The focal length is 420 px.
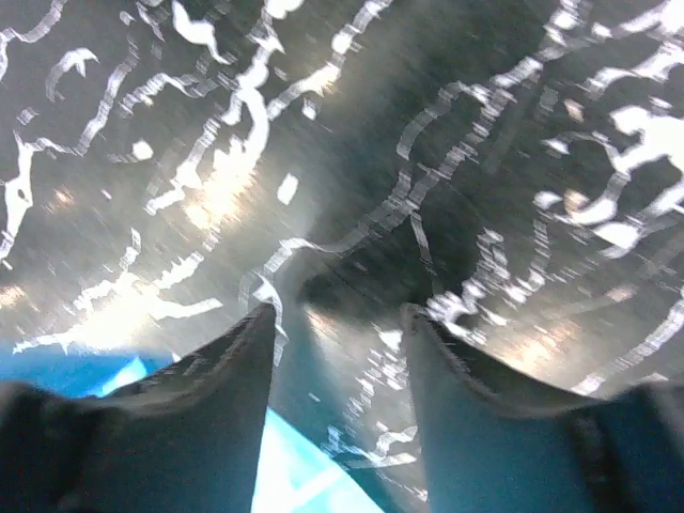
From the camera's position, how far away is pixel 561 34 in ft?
0.385

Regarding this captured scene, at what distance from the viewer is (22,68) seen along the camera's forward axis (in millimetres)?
160

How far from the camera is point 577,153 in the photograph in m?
0.125

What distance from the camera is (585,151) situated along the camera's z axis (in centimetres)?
12.5

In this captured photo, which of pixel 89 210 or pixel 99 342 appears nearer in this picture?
pixel 89 210

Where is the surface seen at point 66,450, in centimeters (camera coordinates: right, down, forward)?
(-2.7, 1.9, 4.1)

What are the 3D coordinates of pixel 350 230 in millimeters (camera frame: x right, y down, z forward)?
(1, -11, 149)

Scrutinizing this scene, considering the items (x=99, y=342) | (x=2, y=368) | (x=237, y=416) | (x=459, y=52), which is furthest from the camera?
(x=2, y=368)

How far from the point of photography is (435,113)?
13.1 cm

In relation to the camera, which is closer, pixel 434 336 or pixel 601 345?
pixel 434 336

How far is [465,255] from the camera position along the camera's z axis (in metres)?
0.142

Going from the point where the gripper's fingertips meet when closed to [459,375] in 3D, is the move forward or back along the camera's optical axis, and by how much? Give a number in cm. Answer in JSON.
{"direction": "back", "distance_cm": 6.5}

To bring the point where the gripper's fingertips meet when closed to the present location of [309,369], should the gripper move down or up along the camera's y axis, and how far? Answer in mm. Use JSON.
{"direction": "down", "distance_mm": 25}

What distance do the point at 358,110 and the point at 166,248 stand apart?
0.310 ft

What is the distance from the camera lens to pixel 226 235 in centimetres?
16.1

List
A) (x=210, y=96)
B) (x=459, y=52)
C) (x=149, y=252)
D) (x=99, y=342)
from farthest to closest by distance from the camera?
(x=99, y=342)
(x=149, y=252)
(x=210, y=96)
(x=459, y=52)

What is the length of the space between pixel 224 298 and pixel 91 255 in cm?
6.4

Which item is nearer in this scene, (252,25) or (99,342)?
(252,25)

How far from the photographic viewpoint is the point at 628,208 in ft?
0.415

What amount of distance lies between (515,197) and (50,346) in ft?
0.716

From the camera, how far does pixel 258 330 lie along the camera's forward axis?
117 mm

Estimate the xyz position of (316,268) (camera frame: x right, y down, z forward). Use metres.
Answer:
(-0.011, 0.003, 0.156)

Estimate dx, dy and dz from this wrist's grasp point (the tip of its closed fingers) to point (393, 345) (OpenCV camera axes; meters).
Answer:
(0.020, 0.013, 0.009)

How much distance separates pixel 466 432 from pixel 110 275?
0.165 meters

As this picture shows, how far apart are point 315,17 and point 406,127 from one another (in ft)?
0.146

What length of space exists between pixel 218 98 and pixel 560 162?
11.5cm

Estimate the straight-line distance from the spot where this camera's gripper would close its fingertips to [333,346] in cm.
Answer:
2.1
